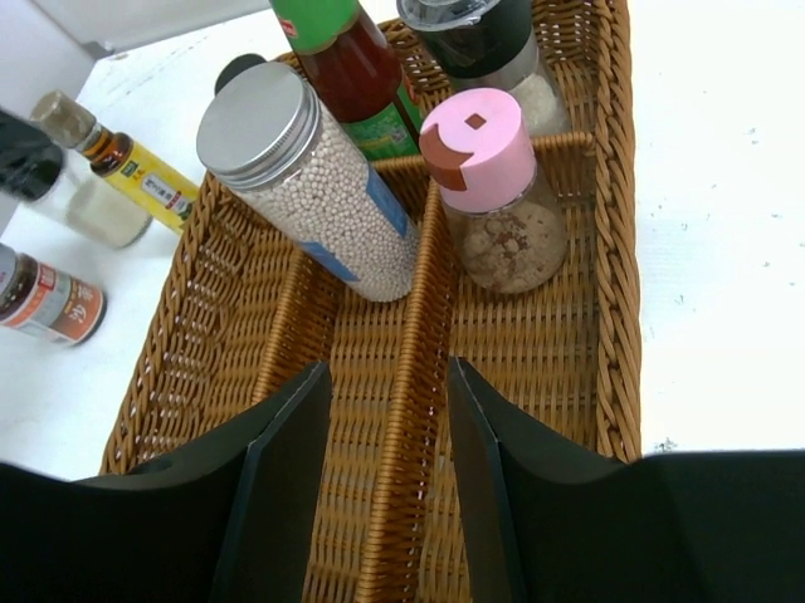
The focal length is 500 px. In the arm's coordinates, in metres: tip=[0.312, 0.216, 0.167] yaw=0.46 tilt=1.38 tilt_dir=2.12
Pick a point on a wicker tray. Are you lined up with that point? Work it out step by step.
Wicker tray: at (610, 251)
Spot straight below the gripper: (505, 457)
Error right in the image ≈ 0.073 m
Error up in the image ≈ 0.077 m
Image right, in the arm's axes = (cos(yaw), sin(yaw)) = (cos(0.46), sin(0.46)) = (0.896, 0.444)
Image up, in the arm's axes = (-sin(yaw), cos(yaw)) = (-0.444, 0.896)
Move = error right * image right + error up * image up = 0.073 * (0.896, 0.444) + 0.077 * (-0.444, 0.896) = (0.031, 0.101) m
Goal = tip + move = (0.312, 0.216) + (0.031, 0.101) = (0.343, 0.317) m
Distance to move = sqrt(0.031^2 + 0.101^2) = 0.106 m
Lined up (within 0.02 m)? 0.106 >= 0.02, so no
